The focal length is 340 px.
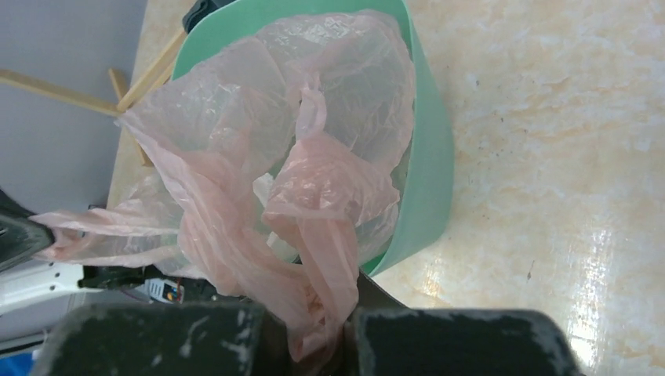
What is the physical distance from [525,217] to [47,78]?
87.6 centimetres

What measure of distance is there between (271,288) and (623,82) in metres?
0.440

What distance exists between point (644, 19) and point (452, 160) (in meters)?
0.236

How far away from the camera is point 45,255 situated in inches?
9.84

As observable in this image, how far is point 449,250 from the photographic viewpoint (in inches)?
16.35

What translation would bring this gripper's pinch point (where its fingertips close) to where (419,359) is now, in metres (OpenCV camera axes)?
(0.012, -0.005, -0.119)

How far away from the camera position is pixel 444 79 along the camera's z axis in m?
0.438

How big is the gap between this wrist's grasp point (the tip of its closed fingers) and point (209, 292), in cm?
50.5

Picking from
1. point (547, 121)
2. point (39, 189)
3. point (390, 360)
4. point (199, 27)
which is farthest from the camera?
point (39, 189)

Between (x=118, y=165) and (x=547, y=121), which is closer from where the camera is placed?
(x=547, y=121)

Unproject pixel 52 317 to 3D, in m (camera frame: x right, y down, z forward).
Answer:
(-0.619, 0.282, 0.741)

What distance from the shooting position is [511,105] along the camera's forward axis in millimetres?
399

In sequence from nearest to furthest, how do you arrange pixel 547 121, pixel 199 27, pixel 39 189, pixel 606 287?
pixel 199 27 < pixel 606 287 < pixel 547 121 < pixel 39 189

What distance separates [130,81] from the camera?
76.8 centimetres

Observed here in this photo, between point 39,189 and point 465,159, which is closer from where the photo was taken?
point 465,159

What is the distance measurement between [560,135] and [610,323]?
200 millimetres

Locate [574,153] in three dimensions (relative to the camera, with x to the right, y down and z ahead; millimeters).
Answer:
(264, -41, 366)

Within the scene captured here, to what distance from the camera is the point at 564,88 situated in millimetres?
376

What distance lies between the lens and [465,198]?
16.25 inches

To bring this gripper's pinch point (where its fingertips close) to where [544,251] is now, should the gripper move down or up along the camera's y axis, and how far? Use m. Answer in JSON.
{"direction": "down", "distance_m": 0.047}

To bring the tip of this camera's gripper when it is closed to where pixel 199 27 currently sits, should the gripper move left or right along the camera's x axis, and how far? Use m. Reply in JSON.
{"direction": "left", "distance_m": 0.105}

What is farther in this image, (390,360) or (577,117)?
(577,117)

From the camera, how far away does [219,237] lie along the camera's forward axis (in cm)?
8.8

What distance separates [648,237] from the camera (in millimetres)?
331

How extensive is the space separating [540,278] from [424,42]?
1.067 ft

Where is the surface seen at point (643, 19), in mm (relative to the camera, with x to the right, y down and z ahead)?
(324, -179, 350)

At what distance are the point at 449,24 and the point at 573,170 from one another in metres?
0.236
